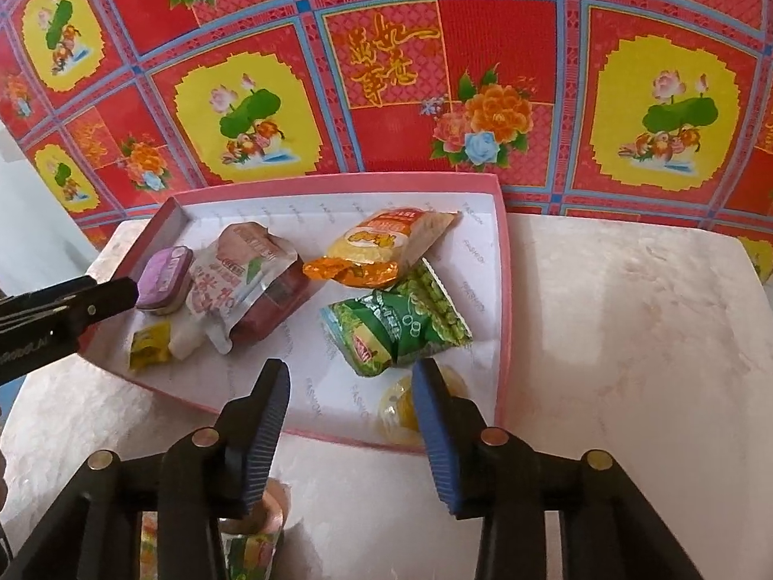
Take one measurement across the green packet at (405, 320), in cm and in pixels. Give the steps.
Physical size: about 5.9 cm
Edge pixels: (342, 352), (450, 298)
Apparent size = sqrt((450 - 342)^2 + (352 - 298)^2) = 121 px
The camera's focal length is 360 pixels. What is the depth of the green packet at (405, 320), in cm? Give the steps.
Distance = focal length * physical size / apparent size = 360 * 5.9 / 121 = 17.6 cm
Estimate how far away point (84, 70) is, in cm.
21.2
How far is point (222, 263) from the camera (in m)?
0.226
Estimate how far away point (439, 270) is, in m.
0.218
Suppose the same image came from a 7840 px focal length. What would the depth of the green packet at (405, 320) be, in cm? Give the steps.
Distance = focal length * physical size / apparent size = 7840 * 5.9 / 121 = 382.3 cm
